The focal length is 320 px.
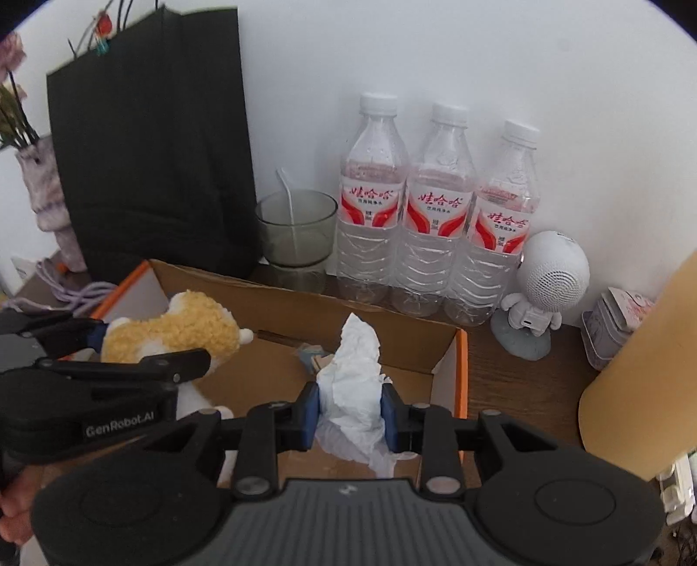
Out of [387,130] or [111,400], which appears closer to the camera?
[111,400]

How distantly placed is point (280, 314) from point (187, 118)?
19.6cm

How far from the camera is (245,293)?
0.943 feet

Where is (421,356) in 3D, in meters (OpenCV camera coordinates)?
(0.064, 0.038, 0.285)

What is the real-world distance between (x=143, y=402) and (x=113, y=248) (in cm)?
32.2

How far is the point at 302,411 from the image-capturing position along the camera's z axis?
3.96 inches

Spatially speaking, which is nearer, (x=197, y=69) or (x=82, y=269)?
(x=197, y=69)

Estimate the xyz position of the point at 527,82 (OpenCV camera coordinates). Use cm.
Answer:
(15.8, -20.8, 20.1)

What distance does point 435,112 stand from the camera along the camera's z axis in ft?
0.75

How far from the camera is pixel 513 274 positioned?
298 mm

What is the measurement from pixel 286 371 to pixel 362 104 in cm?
24.9

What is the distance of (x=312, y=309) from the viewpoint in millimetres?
279

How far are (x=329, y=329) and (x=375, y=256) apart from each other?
8.7 cm

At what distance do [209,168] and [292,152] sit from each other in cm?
9.4

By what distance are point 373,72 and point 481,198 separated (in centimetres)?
15.3

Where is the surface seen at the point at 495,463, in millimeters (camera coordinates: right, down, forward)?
(35, 36, 67)

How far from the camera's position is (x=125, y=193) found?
0.26 metres

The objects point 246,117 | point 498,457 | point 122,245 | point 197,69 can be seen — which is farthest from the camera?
point 122,245

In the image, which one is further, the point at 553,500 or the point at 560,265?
the point at 560,265

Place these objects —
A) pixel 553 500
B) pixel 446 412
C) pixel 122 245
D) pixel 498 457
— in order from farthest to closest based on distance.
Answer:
pixel 122 245 > pixel 446 412 > pixel 498 457 > pixel 553 500

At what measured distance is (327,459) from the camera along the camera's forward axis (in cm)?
23.6

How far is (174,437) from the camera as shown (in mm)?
74

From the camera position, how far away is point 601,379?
0.25 metres
